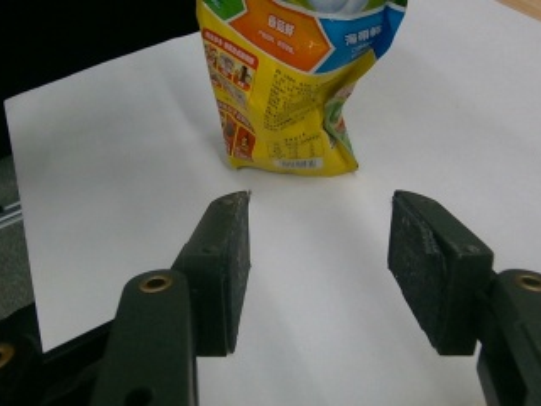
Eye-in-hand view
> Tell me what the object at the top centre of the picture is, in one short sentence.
It is a bright yellow printed packet.
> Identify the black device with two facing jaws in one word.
Gripper
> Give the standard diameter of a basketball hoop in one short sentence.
A standard basketball hoop is about 45.7 cm (18 inches) in diameter.
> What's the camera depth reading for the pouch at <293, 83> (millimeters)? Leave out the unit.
199
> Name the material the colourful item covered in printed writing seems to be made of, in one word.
Plastic
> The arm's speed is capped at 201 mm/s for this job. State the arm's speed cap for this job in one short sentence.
The arm's speed is capped at 201 mm/s.
